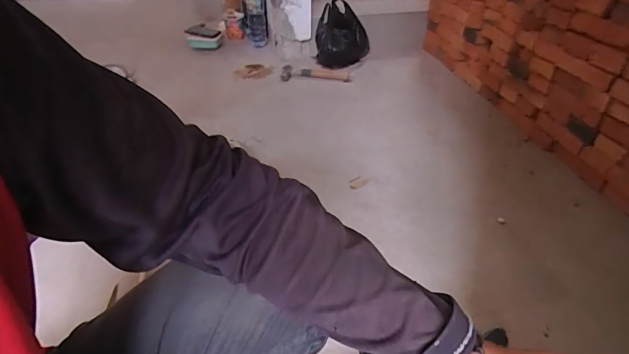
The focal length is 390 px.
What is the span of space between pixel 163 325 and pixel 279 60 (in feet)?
4.788

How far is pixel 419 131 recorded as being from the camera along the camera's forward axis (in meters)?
1.295

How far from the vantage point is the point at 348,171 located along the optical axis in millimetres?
1109

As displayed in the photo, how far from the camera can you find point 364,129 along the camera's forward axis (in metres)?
1.270

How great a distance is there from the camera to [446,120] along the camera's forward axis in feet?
4.473

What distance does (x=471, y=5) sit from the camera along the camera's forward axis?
4.691ft

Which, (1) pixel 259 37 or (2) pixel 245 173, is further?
(1) pixel 259 37

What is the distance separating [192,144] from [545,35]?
1262 millimetres

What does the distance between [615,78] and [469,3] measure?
63.3 centimetres

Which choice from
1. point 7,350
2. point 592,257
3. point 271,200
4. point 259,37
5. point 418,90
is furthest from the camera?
point 259,37

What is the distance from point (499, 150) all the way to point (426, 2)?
32.05 inches

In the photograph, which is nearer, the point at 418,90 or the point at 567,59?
the point at 567,59

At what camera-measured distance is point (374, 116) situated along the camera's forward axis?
1.332m

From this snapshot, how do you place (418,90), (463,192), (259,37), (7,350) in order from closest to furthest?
(7,350)
(463,192)
(418,90)
(259,37)

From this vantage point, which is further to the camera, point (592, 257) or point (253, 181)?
point (592, 257)

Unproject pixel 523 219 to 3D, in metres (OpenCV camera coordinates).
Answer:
(0.519, 0.105, 0.959)

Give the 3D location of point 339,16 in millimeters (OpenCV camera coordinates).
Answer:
(98, -629, 1517)

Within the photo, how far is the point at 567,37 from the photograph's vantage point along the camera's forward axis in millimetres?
1119

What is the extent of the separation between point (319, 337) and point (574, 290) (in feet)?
2.388

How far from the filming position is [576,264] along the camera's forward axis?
0.852m

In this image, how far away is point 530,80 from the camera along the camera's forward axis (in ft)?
4.083

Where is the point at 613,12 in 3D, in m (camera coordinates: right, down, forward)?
(0.765, -0.422, 0.991)

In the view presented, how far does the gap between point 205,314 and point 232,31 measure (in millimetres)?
1736
